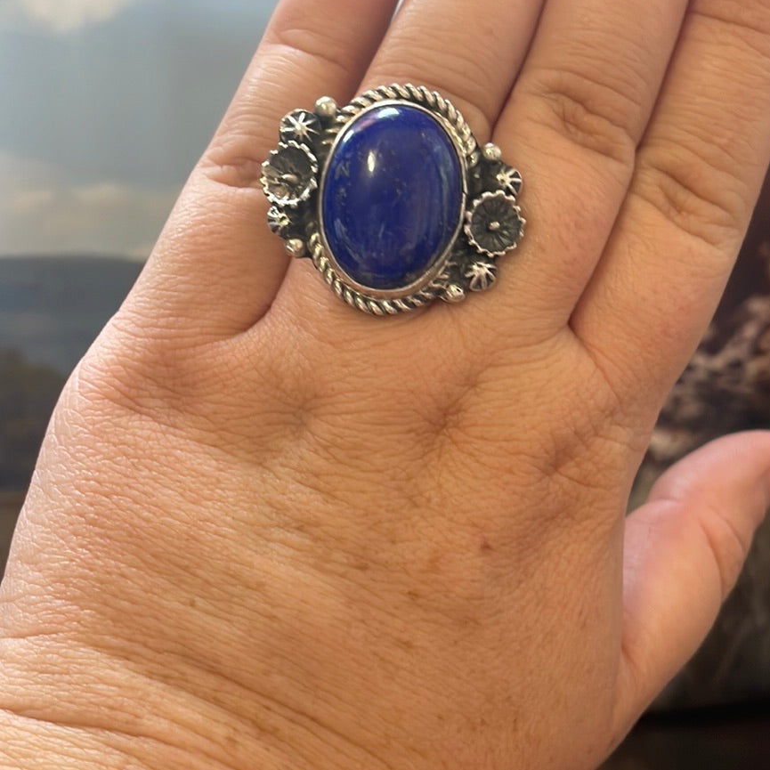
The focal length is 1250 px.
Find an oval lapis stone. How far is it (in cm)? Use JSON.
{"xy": [392, 198], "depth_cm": 17.7}
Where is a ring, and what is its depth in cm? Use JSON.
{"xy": [392, 198], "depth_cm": 17.7}
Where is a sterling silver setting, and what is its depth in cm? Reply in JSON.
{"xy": [467, 239], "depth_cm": 18.4}
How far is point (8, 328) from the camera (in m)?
0.255
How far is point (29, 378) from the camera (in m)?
0.254
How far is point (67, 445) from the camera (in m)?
0.196
